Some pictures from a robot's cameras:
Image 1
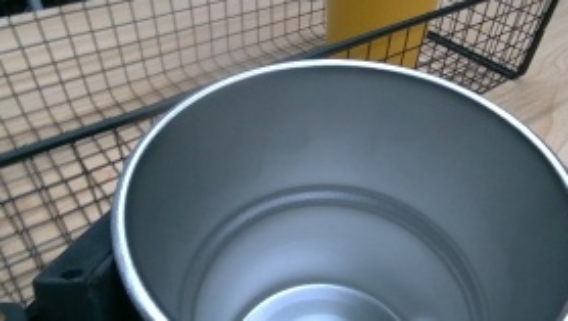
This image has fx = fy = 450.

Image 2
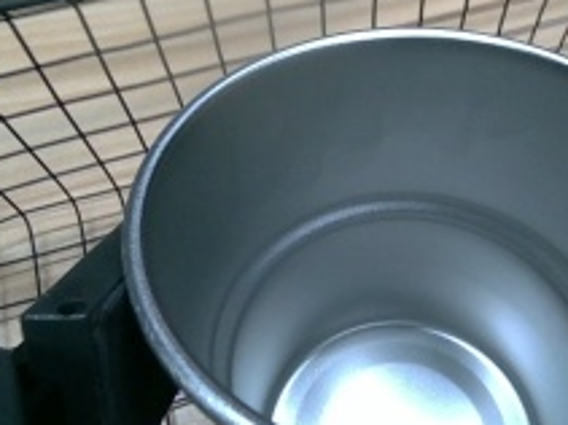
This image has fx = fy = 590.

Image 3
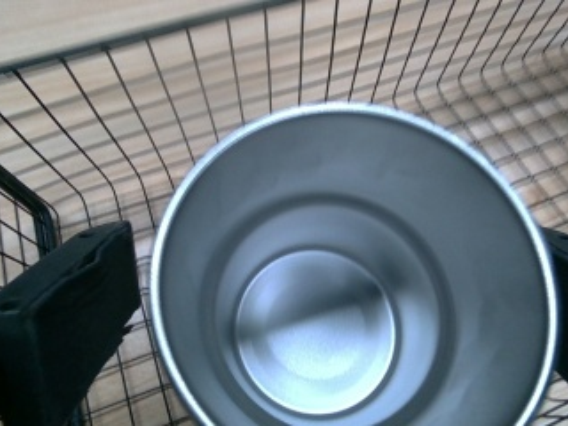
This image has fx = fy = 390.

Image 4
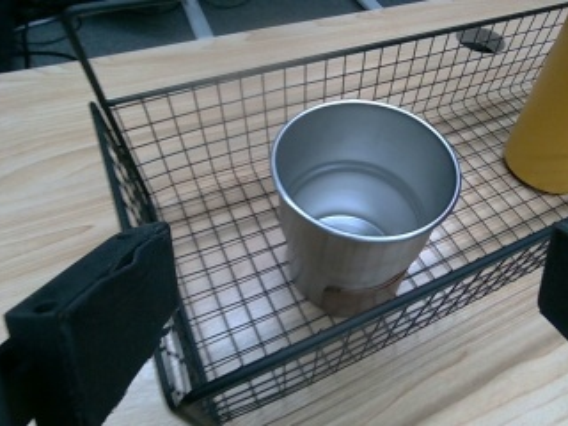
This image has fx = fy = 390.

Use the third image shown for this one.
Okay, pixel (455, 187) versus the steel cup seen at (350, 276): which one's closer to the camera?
pixel (455, 187)
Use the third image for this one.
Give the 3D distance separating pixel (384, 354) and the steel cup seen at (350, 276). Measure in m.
0.032 m
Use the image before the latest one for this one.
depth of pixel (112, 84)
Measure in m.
0.207 m
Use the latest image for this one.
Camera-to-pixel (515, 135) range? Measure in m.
0.251 m
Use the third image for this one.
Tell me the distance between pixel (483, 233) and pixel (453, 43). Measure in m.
0.168 m
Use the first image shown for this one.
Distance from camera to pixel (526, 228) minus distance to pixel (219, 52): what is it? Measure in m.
-0.274 m
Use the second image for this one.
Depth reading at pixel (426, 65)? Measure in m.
0.088 m
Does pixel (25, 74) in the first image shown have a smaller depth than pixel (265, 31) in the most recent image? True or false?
true
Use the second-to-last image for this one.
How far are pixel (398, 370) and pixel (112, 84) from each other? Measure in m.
0.196 m
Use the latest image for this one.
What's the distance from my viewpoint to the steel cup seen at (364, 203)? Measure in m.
0.229 m
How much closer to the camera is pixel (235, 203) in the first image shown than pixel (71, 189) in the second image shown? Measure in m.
0.089 m
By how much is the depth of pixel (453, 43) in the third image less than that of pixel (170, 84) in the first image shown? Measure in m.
0.092 m
